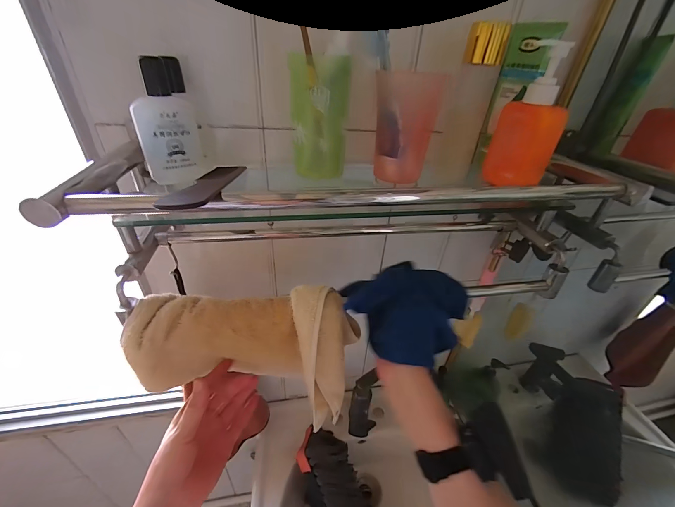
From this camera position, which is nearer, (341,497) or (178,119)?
(178,119)

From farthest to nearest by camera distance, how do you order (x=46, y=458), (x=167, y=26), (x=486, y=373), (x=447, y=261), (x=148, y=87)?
(x=46, y=458)
(x=486, y=373)
(x=447, y=261)
(x=167, y=26)
(x=148, y=87)

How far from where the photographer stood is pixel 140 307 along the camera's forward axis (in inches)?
11.86

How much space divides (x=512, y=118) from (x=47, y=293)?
1.391 m

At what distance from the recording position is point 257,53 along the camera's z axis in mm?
341

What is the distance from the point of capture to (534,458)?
80.1cm

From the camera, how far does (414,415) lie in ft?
0.983

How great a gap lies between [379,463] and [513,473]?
63.0cm

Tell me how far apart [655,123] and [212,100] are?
0.600 m

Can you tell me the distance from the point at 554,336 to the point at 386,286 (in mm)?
926

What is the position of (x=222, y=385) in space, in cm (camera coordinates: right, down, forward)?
(-15.1, 17.3, 37.7)

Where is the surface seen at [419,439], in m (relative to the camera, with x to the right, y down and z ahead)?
(0.083, 0.190, 0.294)

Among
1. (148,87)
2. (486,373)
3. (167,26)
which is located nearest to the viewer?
(148,87)

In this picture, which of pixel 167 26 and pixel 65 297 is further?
pixel 65 297

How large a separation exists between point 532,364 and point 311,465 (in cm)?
65.2

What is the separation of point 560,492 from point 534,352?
0.364 metres

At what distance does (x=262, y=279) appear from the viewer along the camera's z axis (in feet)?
1.922

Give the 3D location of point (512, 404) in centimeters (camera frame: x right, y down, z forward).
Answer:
(51.7, 44.5, 84.8)

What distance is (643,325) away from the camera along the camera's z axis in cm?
75.5

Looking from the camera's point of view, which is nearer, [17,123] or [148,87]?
[148,87]

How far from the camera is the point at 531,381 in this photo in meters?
0.819

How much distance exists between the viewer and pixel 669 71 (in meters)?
0.447

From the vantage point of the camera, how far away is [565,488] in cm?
75.8
